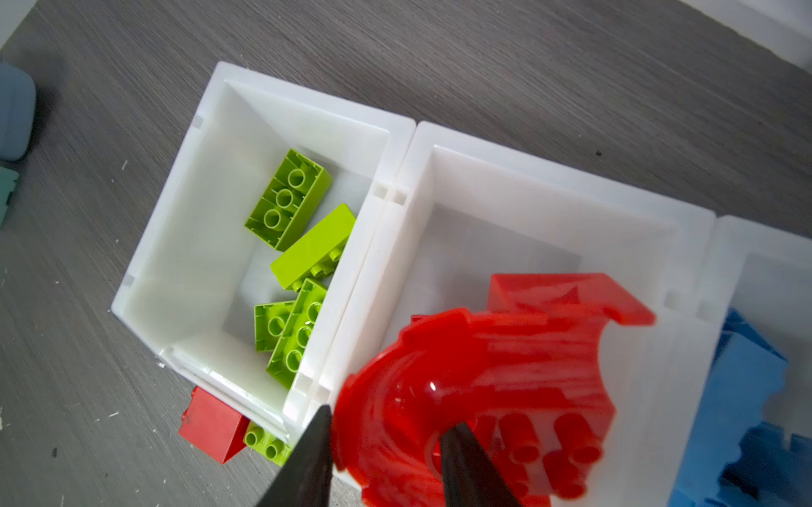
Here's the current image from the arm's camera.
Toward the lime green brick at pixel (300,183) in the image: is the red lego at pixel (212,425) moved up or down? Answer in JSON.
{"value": "up"}
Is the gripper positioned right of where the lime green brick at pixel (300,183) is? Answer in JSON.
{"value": true}
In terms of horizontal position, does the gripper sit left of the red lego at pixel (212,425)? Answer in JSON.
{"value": false}
